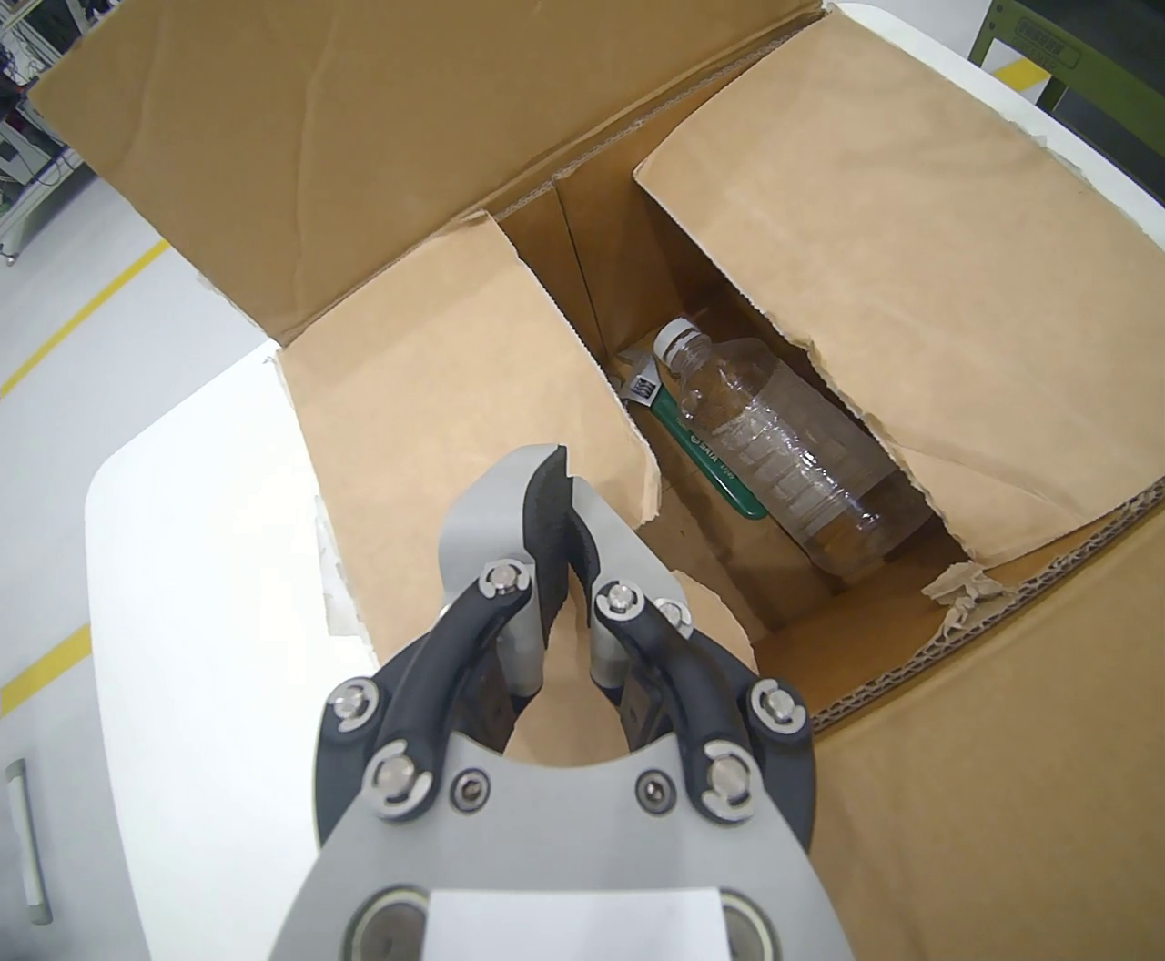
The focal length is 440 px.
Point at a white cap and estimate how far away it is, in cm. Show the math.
Pixel: (673, 331)
Opposite edges: (657, 357), (688, 320)
Size in the image = √((688 - 657)² + (357 - 320)²) = 48 px
Physical size ≈ 3.0 cm
Distance from the camera = focal length · physical size / size in the image = 440 · 3.0 / 48 = 27.5 cm
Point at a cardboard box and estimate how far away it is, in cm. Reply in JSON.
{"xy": [839, 198], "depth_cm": 15.1}
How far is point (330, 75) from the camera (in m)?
0.15
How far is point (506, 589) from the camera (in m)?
0.08
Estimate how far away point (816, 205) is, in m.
0.15
